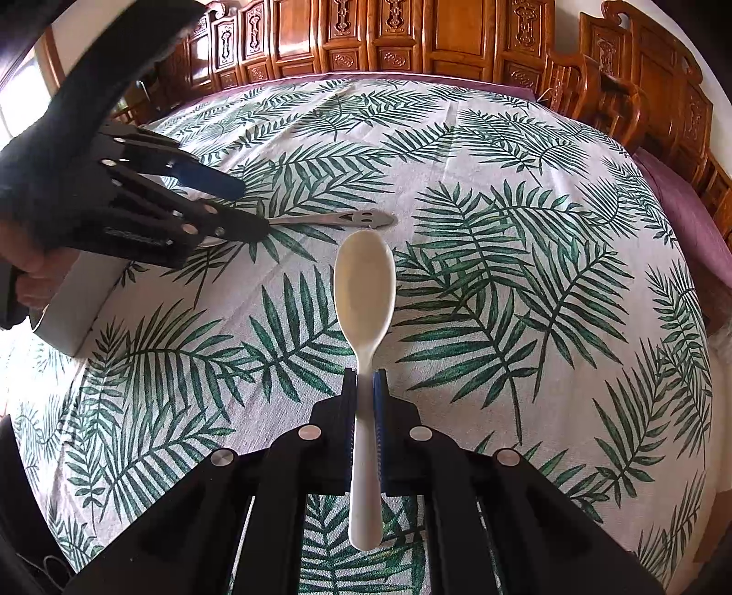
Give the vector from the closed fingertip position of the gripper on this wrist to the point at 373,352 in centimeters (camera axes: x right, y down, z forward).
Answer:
(0.3, -1.6, 0.7)

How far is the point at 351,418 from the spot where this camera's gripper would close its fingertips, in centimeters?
4.2

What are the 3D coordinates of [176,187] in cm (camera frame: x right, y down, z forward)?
(-22.2, -14.3, 25.7)

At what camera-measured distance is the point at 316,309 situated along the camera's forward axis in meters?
0.154

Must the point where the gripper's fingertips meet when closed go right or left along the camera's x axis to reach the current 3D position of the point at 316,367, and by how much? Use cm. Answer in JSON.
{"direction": "left", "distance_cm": 2.5}

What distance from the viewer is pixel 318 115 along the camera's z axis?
30.2 cm

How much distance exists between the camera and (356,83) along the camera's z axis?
1.223 ft

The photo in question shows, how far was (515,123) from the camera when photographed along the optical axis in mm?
268

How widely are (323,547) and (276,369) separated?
0.304 feet

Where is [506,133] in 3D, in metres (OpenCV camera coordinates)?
(0.166, -0.204, 0.251)

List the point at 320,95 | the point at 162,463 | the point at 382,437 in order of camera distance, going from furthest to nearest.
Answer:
1. the point at 320,95
2. the point at 162,463
3. the point at 382,437

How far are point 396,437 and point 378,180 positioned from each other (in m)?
0.194

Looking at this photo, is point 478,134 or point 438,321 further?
point 478,134

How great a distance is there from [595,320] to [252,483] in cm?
19.3

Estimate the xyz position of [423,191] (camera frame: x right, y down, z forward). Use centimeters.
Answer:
(4.5, -9.0, 19.8)

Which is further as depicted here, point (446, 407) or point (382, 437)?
point (446, 407)

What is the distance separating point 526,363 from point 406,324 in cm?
6.8

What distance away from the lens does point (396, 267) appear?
0.163 m

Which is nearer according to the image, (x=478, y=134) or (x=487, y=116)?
(x=478, y=134)

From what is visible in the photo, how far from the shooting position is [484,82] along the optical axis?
0.683 m

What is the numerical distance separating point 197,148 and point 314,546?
470mm

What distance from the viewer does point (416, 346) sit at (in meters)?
0.138

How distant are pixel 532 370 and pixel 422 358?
2.32 inches

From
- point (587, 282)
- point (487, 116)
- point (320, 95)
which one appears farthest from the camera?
point (320, 95)

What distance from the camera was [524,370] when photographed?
125mm

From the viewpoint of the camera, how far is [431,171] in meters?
0.211

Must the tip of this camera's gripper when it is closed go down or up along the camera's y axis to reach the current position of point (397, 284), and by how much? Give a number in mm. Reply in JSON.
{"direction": "up", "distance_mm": 50}
